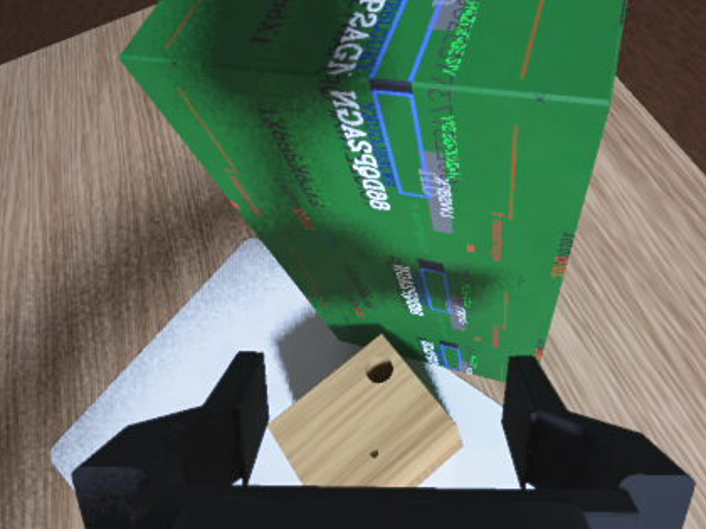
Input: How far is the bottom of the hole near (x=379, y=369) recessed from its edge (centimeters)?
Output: Roughly 2 centimeters.
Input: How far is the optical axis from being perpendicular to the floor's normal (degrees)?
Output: Roughly 59°.
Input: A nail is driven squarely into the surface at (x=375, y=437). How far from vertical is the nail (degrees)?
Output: Roughly 0°.
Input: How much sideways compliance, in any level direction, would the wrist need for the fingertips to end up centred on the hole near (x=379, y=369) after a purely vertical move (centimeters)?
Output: Roughly 5 centimeters.
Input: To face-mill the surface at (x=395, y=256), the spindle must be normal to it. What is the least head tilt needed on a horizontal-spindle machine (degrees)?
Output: Roughly 0°.
